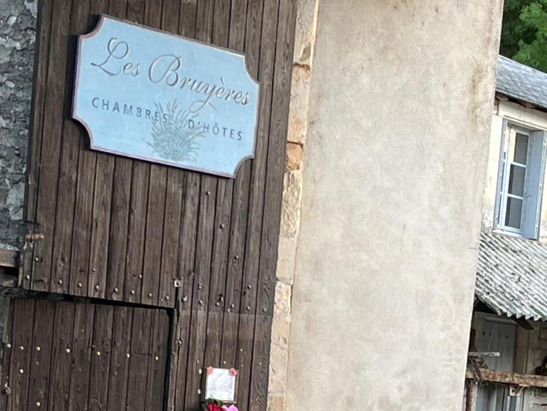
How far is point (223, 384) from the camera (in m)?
6.770
